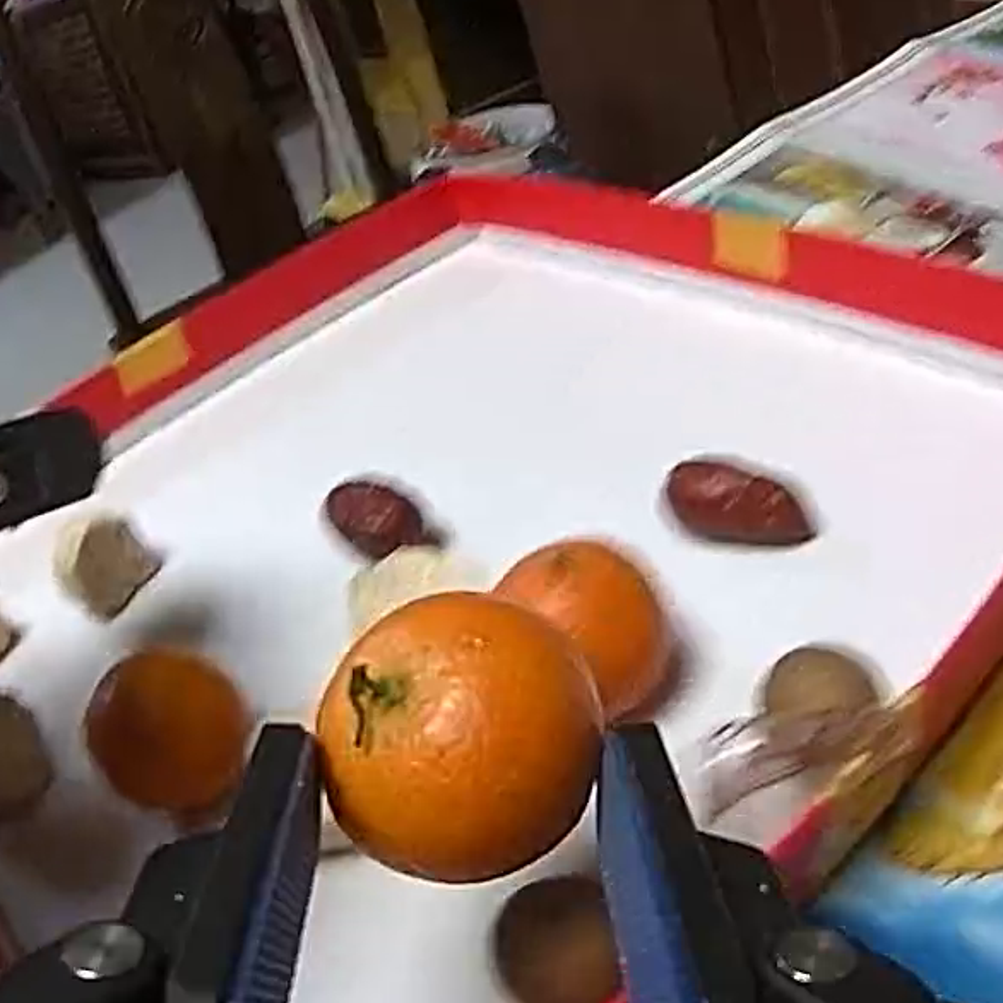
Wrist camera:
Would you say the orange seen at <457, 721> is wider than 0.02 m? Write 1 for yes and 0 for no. 1
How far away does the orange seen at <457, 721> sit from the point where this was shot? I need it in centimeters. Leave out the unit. 11.2
